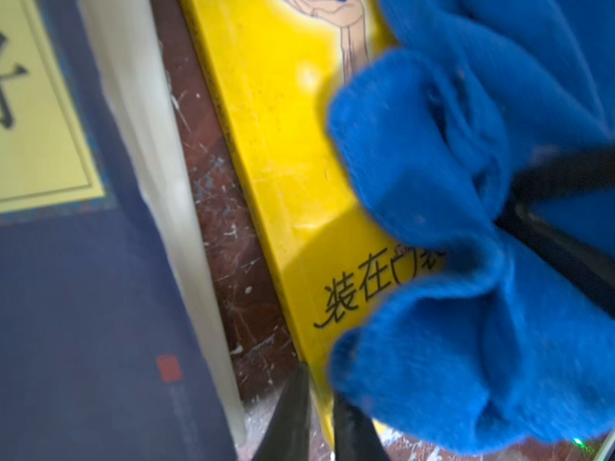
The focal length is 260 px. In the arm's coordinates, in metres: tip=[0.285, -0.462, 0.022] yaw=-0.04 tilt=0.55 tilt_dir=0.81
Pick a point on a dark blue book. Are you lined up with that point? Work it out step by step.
Dark blue book: pixel (51, 318)
Where the gripper would land: (320, 371)
Error right in the picture ~ -0.075 m
Error up in the picture ~ 0.030 m
Picture right, in the arm's axes = (cos(yaw), sin(yaw)) = (cos(-0.04), sin(-0.04)) = (0.999, -0.040)
Picture up, in the arm's axes = (-sin(yaw), cos(yaw)) = (0.040, 0.999)
Move = error right * picture right + error up * picture up = -0.075 * (0.999, -0.040) + 0.030 * (0.040, 0.999) = (-0.074, 0.033) m
New position = tip + move = (0.285, -0.462) + (-0.074, 0.033) = (0.211, -0.429) m
Length of the move = sqrt((-0.074)**2 + 0.033**2) = 0.081 m
Lined up (within 0.02 m)? 0.081 >= 0.02, so no
